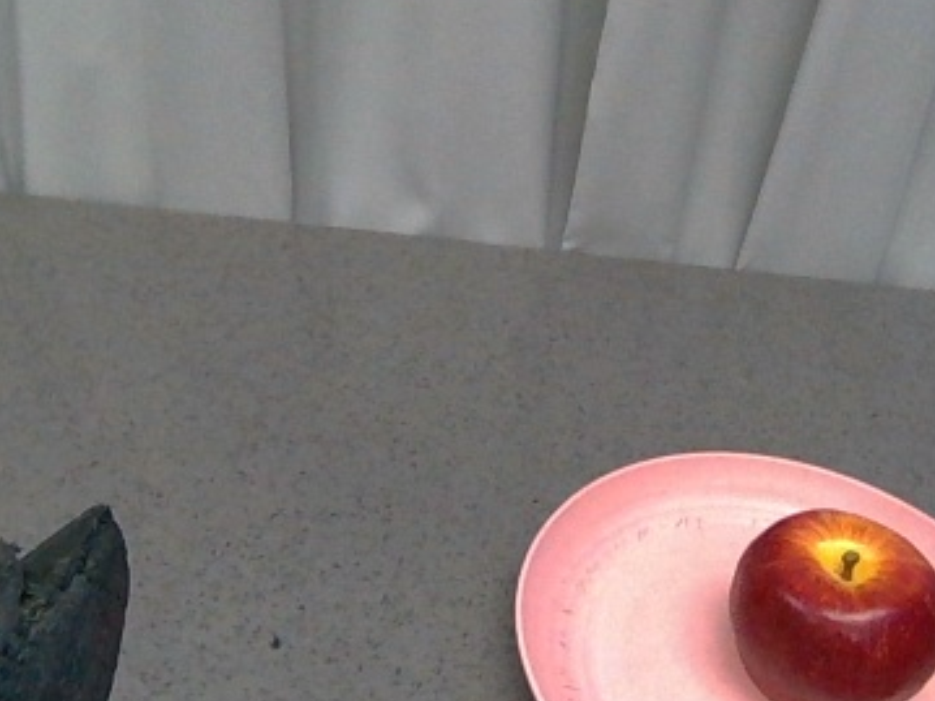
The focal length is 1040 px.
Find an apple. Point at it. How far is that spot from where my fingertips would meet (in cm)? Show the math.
Where the fingertips would meet: at (559, 546), depth: about 10.2 cm
Apple: at (839, 613), depth: about 38.3 cm
Forward = object depth - fingertip depth = 38.3 - 10.2 = 28.1 cm
Right of the fingertips: about 13.2 cm
Down from the fingertips: about 7.6 cm
Straight-line distance = sqrt(forward^2 + right^2 + down^2) = sqrt(28.1^2 + 13.2^2 + 7.6^2) = 32.0 cm
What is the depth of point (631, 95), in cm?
68.3
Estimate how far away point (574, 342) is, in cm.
65.9
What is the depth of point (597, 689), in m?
0.427
